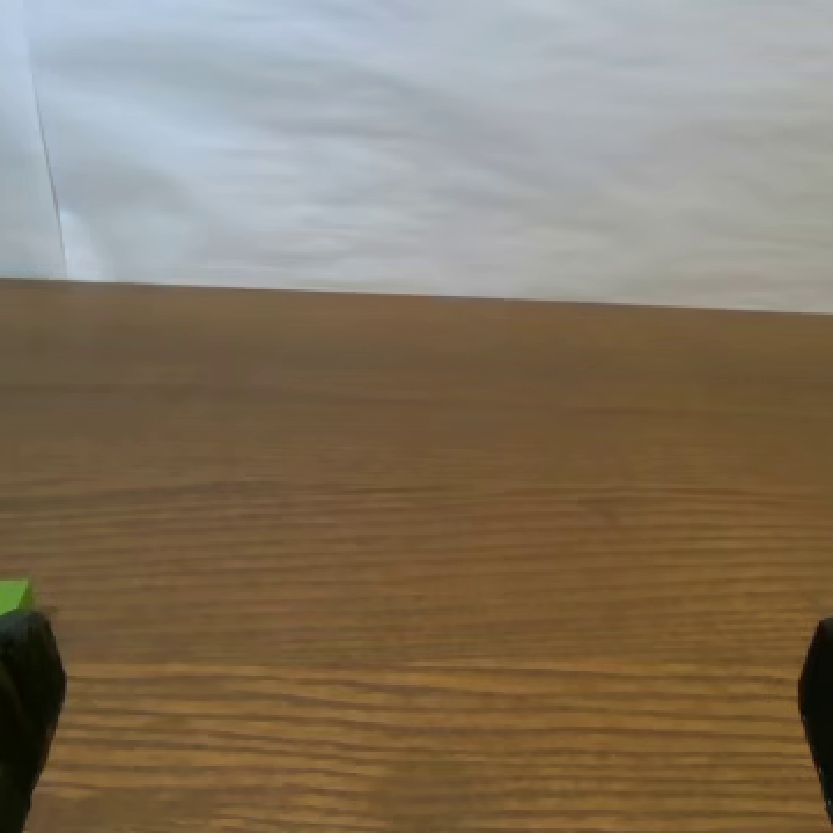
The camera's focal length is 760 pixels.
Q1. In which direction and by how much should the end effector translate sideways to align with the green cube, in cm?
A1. left by 17.4 centimeters

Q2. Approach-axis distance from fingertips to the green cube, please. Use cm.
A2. 12.9 centimeters

